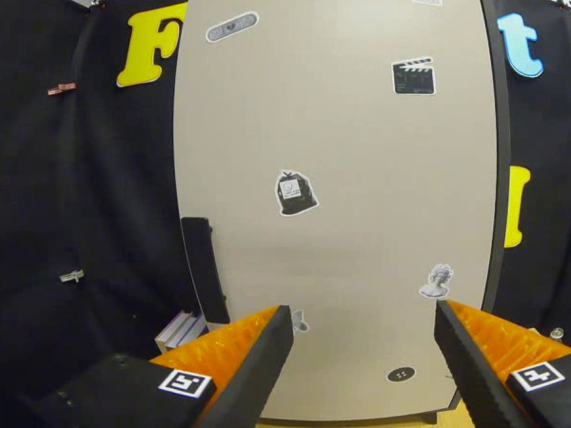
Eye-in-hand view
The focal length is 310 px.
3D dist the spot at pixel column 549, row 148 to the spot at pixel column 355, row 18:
94.8cm
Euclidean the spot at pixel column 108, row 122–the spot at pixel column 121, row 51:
27.1cm
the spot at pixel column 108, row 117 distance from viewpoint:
84.7cm
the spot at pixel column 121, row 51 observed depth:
80.1cm
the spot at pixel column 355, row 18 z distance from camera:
25.9cm
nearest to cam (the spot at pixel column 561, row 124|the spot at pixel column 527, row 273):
the spot at pixel column 561, row 124
